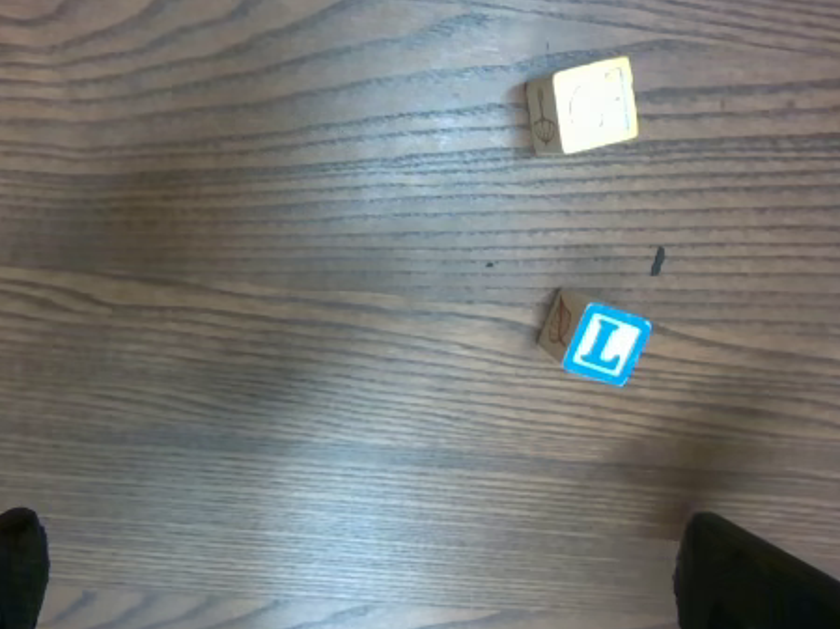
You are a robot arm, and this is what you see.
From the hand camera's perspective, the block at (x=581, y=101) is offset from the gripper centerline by 0.050 m up.
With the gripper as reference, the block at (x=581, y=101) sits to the right.
